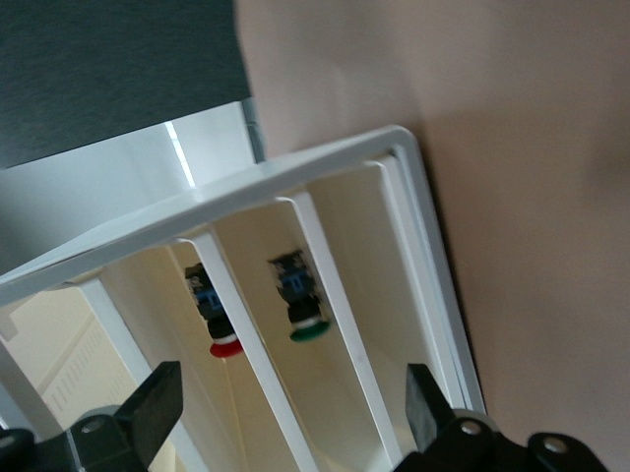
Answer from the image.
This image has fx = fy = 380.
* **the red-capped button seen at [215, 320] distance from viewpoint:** 0.31 m
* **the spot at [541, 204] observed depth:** 0.19 m
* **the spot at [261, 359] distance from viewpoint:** 0.26 m
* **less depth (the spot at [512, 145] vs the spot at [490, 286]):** the spot at [512, 145]
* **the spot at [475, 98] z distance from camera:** 0.21 m
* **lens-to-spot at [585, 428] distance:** 0.22 m
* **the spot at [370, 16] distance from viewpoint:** 0.27 m
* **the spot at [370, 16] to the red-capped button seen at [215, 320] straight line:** 0.26 m
